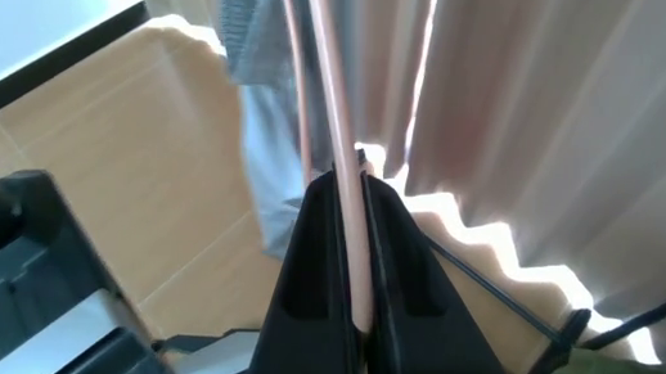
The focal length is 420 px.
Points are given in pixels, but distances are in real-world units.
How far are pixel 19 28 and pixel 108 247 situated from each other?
3.417 ft

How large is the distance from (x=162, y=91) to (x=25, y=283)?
49.11 inches

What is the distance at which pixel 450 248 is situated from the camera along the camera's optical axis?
112.7 cm

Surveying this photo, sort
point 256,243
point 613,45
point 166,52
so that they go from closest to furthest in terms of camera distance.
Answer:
point 613,45, point 256,243, point 166,52

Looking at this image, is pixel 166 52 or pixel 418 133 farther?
pixel 166 52

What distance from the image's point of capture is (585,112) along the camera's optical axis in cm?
75.3

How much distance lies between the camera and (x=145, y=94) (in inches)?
60.79

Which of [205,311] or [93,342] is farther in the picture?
[205,311]

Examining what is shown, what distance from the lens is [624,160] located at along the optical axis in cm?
77.3

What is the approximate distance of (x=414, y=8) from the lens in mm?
808

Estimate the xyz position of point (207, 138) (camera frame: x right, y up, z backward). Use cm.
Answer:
(-42.6, 16.5, -140.8)

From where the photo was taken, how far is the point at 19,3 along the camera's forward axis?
1.57 metres

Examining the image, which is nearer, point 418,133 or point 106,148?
point 418,133

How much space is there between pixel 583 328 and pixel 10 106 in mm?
2051

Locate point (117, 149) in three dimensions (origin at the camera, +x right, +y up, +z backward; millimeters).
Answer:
(-750, 130, -1428)

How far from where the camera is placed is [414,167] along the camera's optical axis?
1163 mm

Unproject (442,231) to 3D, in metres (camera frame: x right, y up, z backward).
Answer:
(0.299, -0.124, -1.152)

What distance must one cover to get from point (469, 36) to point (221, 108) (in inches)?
37.25

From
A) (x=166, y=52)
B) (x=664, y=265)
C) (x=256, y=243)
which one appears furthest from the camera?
(x=166, y=52)

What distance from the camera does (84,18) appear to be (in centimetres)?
175.8

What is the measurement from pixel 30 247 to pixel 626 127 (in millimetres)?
895

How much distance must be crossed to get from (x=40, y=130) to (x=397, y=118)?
4.360ft

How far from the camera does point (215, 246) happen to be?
120.4cm
